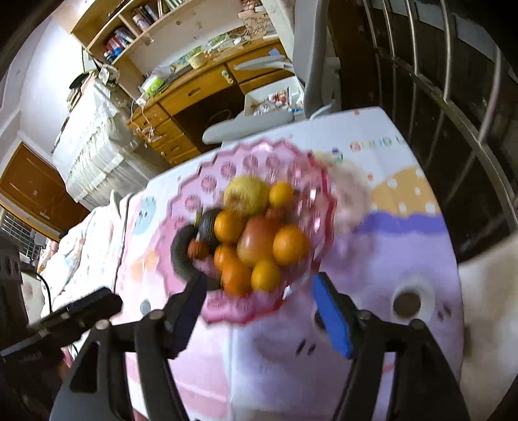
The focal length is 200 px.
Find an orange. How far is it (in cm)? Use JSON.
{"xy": [290, 242], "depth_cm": 19.8}
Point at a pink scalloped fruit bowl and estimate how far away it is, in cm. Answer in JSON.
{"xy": [272, 161], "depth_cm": 30.0}
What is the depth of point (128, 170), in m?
1.341
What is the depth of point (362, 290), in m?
0.213
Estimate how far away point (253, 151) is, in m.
0.311
